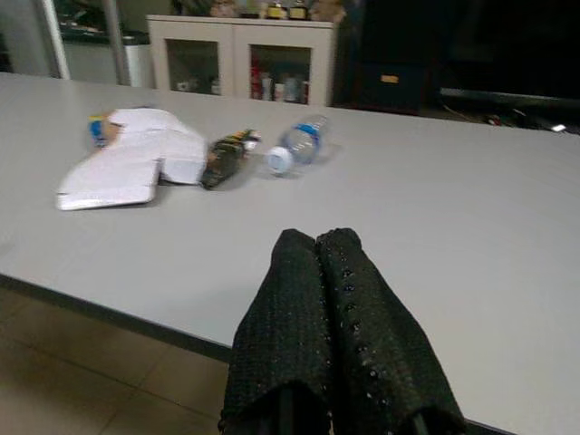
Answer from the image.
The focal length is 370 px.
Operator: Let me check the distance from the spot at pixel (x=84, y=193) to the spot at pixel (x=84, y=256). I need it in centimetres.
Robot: 10.1 cm
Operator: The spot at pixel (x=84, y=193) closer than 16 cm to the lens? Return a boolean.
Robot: False
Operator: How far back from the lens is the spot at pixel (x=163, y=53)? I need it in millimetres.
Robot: 1364 mm
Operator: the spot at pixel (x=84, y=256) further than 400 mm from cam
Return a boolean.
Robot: False
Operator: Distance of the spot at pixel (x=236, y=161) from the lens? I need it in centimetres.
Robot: 42.0 cm
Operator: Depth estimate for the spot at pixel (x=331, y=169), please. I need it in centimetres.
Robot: 46.7 cm
